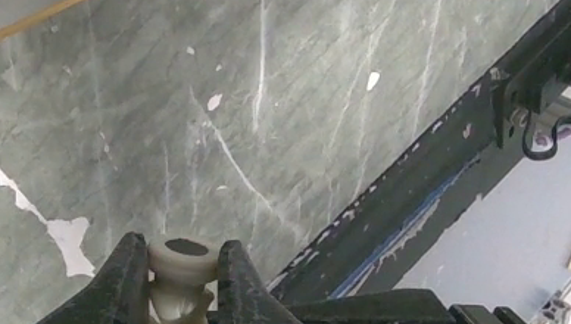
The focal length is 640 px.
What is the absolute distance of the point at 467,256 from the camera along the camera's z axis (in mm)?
556

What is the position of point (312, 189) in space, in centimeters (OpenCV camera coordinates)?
(1.4, 1.5, 34.8)

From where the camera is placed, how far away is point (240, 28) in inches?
10.12

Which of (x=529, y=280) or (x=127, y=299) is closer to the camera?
(x=127, y=299)

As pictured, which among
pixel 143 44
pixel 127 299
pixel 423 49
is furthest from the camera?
pixel 423 49

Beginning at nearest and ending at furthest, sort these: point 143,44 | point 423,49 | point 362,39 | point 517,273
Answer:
point 143,44 < point 362,39 < point 423,49 < point 517,273

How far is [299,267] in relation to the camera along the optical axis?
37.5 centimetres

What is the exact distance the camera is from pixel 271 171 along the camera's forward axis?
12.41 inches

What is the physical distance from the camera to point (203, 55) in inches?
9.84

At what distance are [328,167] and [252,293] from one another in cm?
24.7

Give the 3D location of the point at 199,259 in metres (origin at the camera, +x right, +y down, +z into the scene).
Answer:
(-0.018, 0.020, 0.131)

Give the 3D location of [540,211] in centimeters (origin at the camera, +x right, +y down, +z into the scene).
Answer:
(24.5, 4.8, 64.3)

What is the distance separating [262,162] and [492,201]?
0.948 feet

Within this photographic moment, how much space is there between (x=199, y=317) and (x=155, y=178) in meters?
0.135

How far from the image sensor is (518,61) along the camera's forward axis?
44.2 cm

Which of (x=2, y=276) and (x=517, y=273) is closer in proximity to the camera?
(x=2, y=276)

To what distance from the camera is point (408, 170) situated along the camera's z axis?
411mm

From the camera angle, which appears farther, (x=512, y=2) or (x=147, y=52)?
(x=512, y=2)

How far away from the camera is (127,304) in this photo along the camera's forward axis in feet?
0.316

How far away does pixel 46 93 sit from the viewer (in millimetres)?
207

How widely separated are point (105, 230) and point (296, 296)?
0.162 metres

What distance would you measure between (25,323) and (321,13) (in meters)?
0.183

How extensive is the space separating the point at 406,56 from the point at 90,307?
0.285 m
